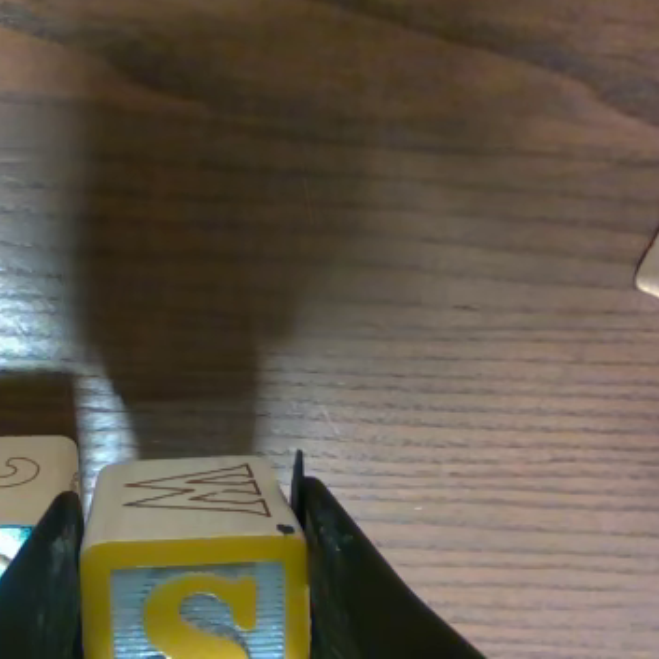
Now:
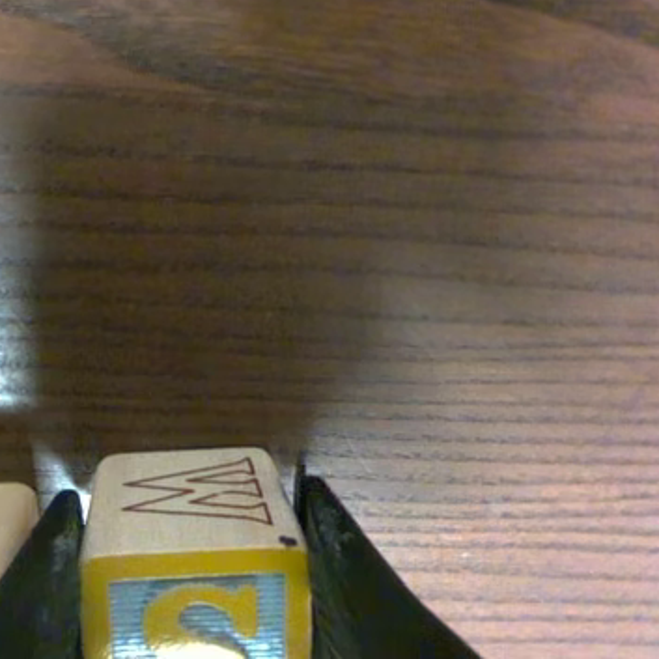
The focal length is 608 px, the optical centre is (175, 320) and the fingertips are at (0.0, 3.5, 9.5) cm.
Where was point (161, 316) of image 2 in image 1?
[166, 297]
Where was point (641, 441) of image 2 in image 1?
[568, 412]
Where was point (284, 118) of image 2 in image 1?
[272, 133]
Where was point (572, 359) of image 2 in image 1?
[510, 340]
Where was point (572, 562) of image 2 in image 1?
[509, 516]
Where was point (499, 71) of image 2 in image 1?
[450, 98]
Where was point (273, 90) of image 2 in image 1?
[262, 109]
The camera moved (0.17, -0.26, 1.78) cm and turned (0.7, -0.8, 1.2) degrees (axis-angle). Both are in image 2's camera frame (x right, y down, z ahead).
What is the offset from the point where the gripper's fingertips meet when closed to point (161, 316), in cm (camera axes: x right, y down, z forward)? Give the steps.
In image 1: (166, 297)
Lens distortion: small, but the parallax is too slight for a reliable depth
Depth by eye ≈ 9.8 cm
Right of the camera = (x − centre x) × depth ÷ focal length = (161 − 175) × 9.8 ÷ 608 = -0.2 cm
Down from the camera = (y − centre y) × depth ÷ focal length = (316 − 320) × 9.8 ÷ 608 = -0.1 cm
Offset = (right, down, depth) − fingertips = (-0.2, -0.1, 9.8) − (0.0, 3.5, 9.5) = (-0.2, -3.6, 0.3) cm
Between the fingers? no
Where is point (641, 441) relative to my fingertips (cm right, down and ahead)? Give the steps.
In image 1: (568, 412)
Lens distortion: small
With the camera's turn undone = (568, 412) rotated by (-0.7, 0.8, -1.2) degrees = (583, 412)
Disparity in x = 583 − 641 = -58 px
Pixels from centre = 583 − 175 = 408 px
Depth = (focal length × move right − pixels from centre × move ahead) ÷ disparity = (608 × 0.17 − 408 × 1.78) ÷ (-58) = (103.36 − 726.24) ÷ (-58) = -622.88 ÷ (-58) = 10.7 cm
Right of the camera = (x − centre x) × depth ÷ focal length = (641 − 175) × 10.7 ÷ 608 = 8.2 cm
Down from the camera = (y − centre y) × depth ÷ focal length = (441 − 320) × 10.7 ÷ 608 = 2.1 cm
Offset = (right, down, depth) − fingertips = (8.2, 2.1, 10.7) − (0.0, 3.5, 9.5) = (8.2, -1.4, 1.2) cm
Between the fingers? no
